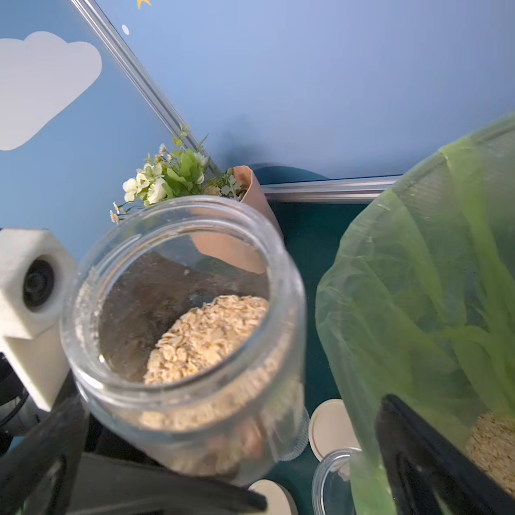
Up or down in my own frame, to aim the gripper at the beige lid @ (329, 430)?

down

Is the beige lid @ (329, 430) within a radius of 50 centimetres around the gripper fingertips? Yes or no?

yes

